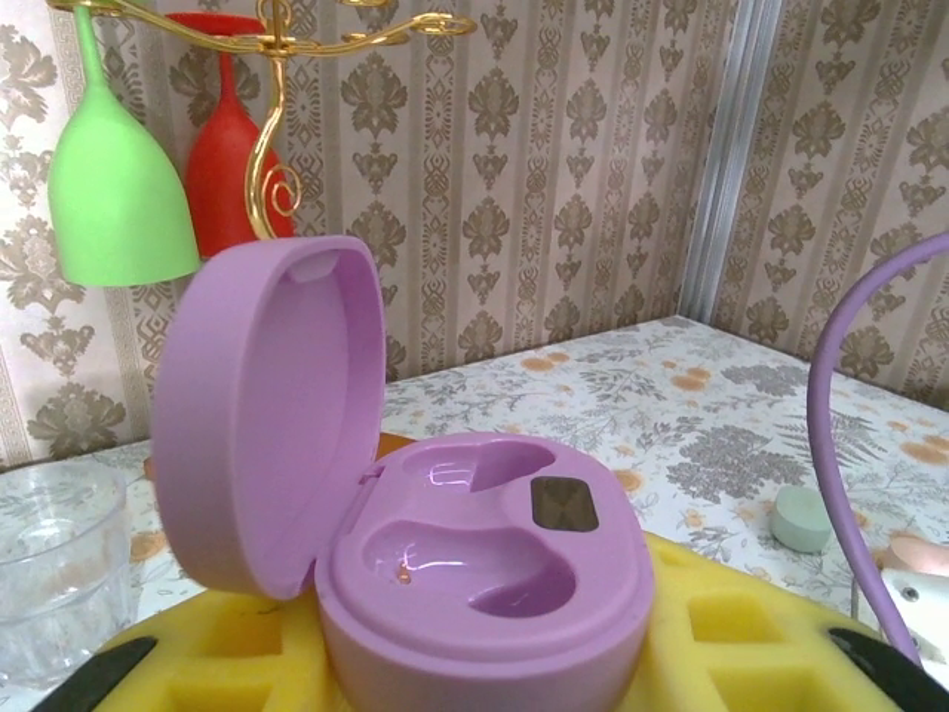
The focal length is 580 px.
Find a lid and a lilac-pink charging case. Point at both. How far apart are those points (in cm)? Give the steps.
Lid: at (272, 384), depth ≈ 7.6 cm
Lilac-pink charging case: at (479, 567), depth ≈ 7.1 cm
Difference in the image plane ≈ 3.5 cm
Depth difference = 7.6 - 7.1 = 0.5 cm
Total distance = √(difference in the image plane² + depth difference²) = √(3.5² + 0.5²) = 3.5 cm
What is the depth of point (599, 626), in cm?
5.5
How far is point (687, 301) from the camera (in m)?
0.954
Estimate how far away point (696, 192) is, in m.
0.884
